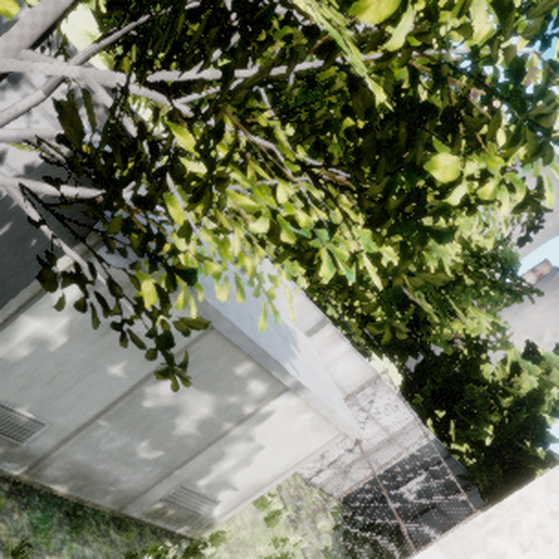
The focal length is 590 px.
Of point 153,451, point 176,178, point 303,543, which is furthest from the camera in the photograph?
point 303,543

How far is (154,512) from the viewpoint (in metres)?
8.67

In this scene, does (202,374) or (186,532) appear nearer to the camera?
(202,374)

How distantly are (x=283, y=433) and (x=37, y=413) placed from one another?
3472 mm

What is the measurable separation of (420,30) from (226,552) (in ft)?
32.2

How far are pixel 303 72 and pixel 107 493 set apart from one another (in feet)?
21.7

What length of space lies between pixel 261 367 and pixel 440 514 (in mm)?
17440

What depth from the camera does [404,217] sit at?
344cm

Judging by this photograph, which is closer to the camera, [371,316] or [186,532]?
[186,532]

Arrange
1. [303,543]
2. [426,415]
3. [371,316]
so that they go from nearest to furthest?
[303,543], [371,316], [426,415]

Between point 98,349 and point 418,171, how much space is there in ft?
14.4

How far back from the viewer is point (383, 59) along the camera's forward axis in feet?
9.64

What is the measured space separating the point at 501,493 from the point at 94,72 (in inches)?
854

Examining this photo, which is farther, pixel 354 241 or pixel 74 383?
pixel 74 383

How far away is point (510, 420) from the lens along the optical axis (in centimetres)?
1992

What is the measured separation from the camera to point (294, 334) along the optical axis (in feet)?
32.0

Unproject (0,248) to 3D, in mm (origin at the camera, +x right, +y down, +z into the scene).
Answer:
(-3016, -292, 6557)

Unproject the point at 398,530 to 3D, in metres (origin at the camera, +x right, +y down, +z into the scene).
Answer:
(4.42, 9.33, 20.56)

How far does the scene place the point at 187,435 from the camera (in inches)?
309

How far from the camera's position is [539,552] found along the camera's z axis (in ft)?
34.1

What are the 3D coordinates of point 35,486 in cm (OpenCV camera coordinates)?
(-317, 273, 746)

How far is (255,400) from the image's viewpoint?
25.9 feet

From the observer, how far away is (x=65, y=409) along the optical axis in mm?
6828
